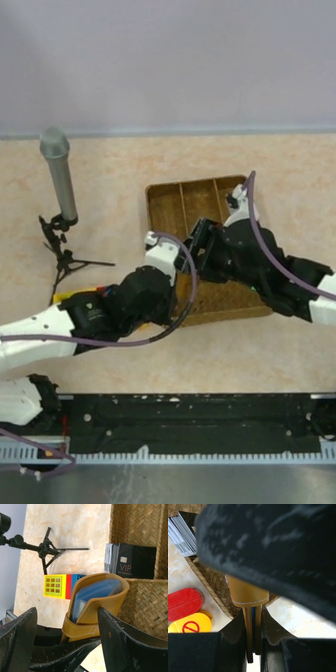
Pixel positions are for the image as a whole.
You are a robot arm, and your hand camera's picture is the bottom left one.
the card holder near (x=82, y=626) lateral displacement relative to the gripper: right by 1.6 cm
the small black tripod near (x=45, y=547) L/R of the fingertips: left
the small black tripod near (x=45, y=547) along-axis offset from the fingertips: 25.9 cm
